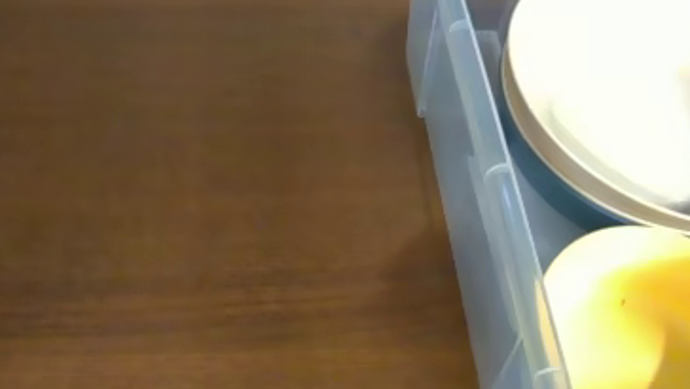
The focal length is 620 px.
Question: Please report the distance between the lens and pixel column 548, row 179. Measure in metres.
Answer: 0.347 metres

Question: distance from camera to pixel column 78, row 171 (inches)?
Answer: 15.3 inches

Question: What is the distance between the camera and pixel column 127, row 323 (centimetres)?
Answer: 33.4 centimetres

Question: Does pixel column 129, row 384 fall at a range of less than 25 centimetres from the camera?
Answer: No

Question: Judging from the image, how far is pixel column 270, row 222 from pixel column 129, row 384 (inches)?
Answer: 4.8 inches

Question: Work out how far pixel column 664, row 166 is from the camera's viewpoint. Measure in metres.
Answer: 0.386 metres

